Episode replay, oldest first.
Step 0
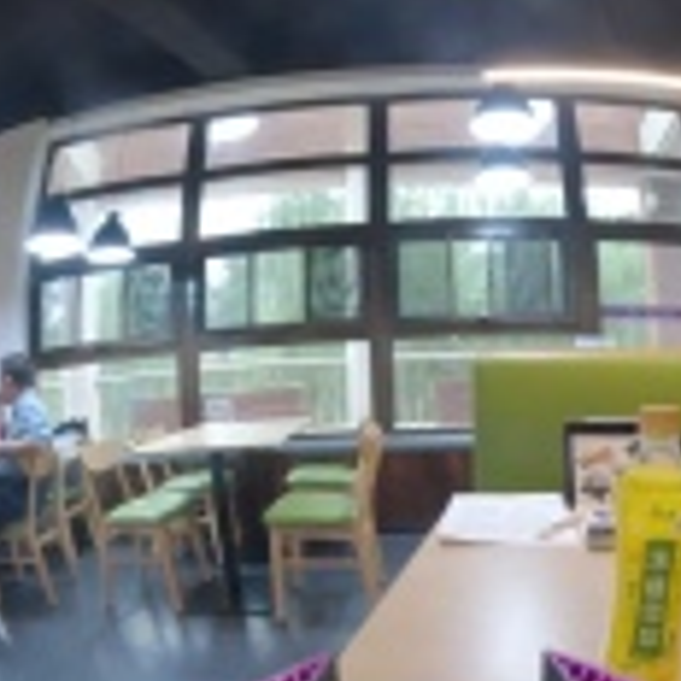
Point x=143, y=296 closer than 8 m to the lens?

Yes

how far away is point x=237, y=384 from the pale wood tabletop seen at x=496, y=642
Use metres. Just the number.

3.12

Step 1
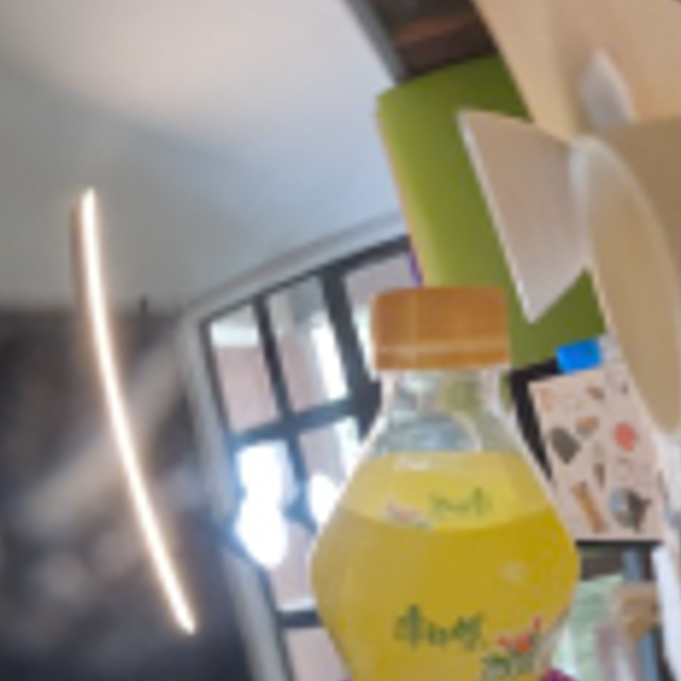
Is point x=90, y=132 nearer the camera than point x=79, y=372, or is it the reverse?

point x=90, y=132

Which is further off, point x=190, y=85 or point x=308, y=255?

point x=308, y=255

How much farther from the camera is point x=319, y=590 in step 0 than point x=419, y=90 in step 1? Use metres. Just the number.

1.04

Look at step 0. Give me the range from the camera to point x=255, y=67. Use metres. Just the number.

3.14

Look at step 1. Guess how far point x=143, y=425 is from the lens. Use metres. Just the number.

3.02

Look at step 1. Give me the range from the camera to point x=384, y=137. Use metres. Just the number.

1.32

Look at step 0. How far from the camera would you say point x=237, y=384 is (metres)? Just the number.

3.41

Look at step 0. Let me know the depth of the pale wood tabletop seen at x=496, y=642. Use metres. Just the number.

0.40

